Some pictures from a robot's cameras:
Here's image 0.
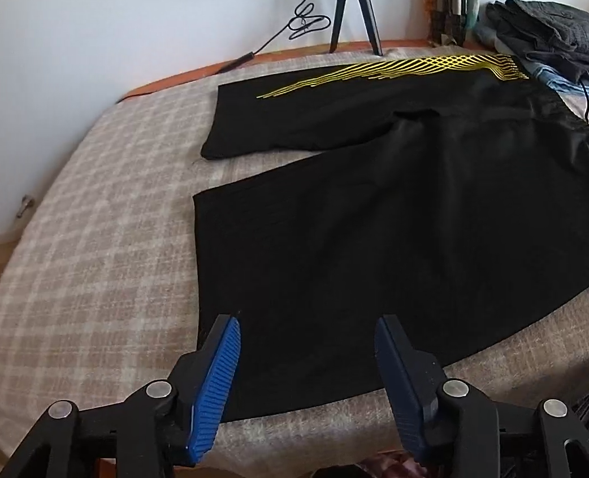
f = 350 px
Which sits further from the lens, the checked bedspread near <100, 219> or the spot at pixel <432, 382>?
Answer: checked bedspread near <100, 219>
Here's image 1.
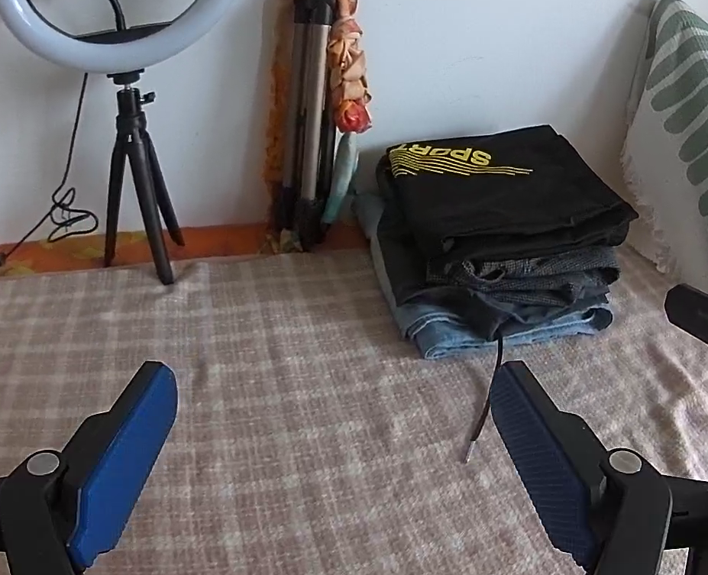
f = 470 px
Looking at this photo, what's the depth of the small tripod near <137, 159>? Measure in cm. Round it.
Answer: 42
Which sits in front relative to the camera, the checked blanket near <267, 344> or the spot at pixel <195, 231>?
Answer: checked blanket near <267, 344>
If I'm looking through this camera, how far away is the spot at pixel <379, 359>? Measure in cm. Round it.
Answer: 43
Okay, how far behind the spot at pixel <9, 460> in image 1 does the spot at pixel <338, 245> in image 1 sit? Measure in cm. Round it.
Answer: 31
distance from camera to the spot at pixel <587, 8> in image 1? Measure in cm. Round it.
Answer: 55
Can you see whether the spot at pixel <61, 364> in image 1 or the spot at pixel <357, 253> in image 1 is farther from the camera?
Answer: spot at pixel <357, 253> in image 1
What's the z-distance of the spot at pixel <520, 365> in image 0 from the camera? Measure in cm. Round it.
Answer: 16
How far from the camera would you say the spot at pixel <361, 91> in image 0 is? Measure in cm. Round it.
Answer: 40
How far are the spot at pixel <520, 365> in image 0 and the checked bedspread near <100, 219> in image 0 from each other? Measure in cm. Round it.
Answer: 39
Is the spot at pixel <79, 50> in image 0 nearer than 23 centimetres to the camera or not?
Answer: no
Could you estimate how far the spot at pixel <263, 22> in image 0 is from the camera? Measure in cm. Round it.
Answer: 57
